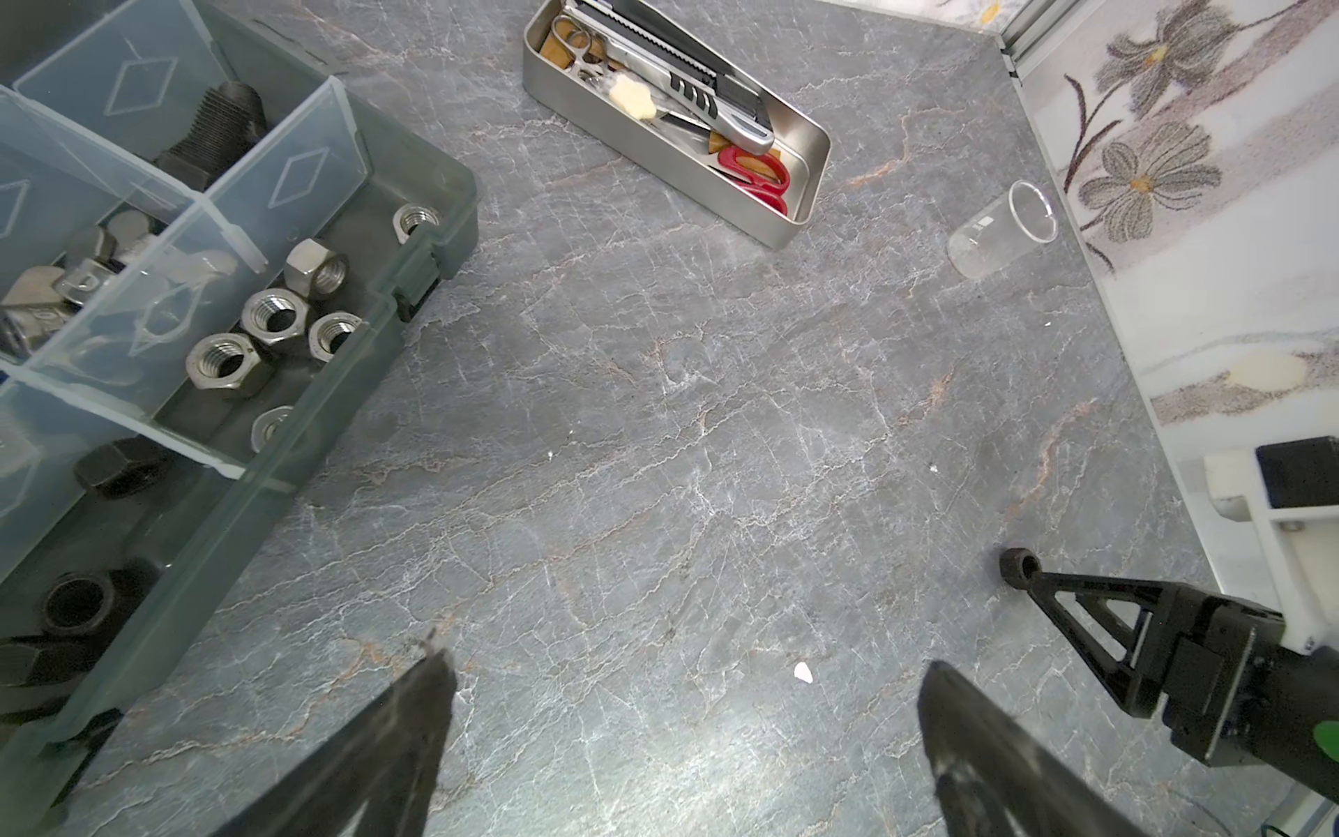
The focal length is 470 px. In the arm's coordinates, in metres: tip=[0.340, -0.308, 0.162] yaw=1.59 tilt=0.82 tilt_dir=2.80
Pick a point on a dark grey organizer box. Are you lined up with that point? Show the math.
Dark grey organizer box: pixel (206, 550)
Spot straight below the gripper: (570, 610)
Error right in the image ≈ -0.129 m
Error up in the image ≈ 0.026 m
Image right, in the arm's axes = (cos(yaw), sin(yaw)) = (cos(1.59), sin(1.59)) = (-0.019, 1.000)
Image up, in the arm's axes = (-sin(yaw), cos(yaw)) = (-1.000, -0.019)
Move = error right × image right + error up × image up = -0.129 × (-0.019, 1.000) + 0.026 × (-1.000, -0.019) = (-0.024, -0.129) m
New position = tip + move = (0.340, -0.308) + (-0.024, -0.129) = (0.316, -0.437) m
Distance to move = √((-0.024)² + (-0.129)²) = 0.131 m
Lined up (within 0.02 m)? 0.131 ≥ 0.02, so no
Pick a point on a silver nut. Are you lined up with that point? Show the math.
Silver nut: pixel (276, 312)
Spot straight below the gripper: (570, 610)
Error right in the image ≈ -0.142 m
Error up in the image ≈ 0.127 m
Image right, in the arm's axes = (cos(yaw), sin(yaw)) = (cos(1.59), sin(1.59)) = (-0.019, 1.000)
Image up, in the arm's axes = (-sin(yaw), cos(yaw)) = (-1.000, -0.019)
Move = error right × image right + error up × image up = -0.142 × (-0.019, 1.000) + 0.127 × (-1.000, -0.019) = (-0.124, -0.144) m
New position = tip + move = (0.340, -0.308) + (-0.124, -0.144) = (0.216, -0.452) m
Distance to move = √((-0.124)² + (-0.144)²) = 0.190 m
Lined up (within 0.02 m)? 0.190 ≥ 0.02, so no
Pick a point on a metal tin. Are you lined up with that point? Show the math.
Metal tin: pixel (802, 141)
Spot straight below the gripper: (570, 610)
Error right in the image ≈ 0.148 m
Error up in the image ≈ 0.298 m
Image right, in the arm's axes = (cos(yaw), sin(yaw)) = (cos(1.59), sin(1.59)) = (-0.019, 1.000)
Image up, in the arm's axes = (-sin(yaw), cos(yaw)) = (-1.000, -0.019)
Move = error right × image right + error up × image up = 0.148 × (-0.019, 1.000) + 0.298 × (-1.000, -0.019) = (-0.301, 0.142) m
New position = tip + move = (0.340, -0.308) + (-0.301, 0.142) = (0.039, -0.166) m
Distance to move = √((-0.301)² + 0.142²) = 0.333 m
Lined up (within 0.02 m)? 0.333 ≥ 0.02, so no
